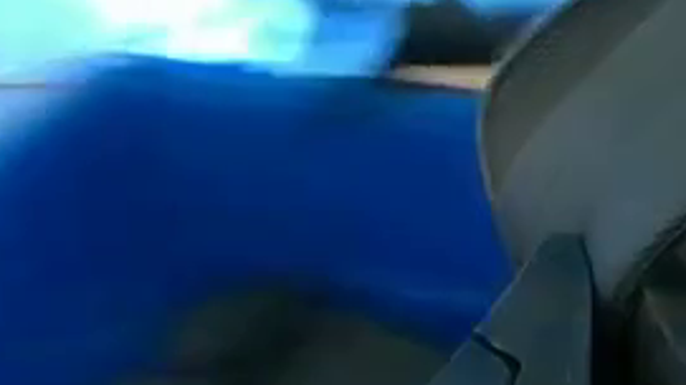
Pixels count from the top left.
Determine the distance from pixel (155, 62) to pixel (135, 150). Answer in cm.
8.1 centimetres
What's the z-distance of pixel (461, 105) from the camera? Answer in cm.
41.6 centimetres
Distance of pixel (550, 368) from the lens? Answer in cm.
6.9 centimetres
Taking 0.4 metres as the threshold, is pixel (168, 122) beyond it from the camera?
Yes
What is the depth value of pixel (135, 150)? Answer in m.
0.595 metres
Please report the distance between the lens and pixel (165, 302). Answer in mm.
632 millimetres
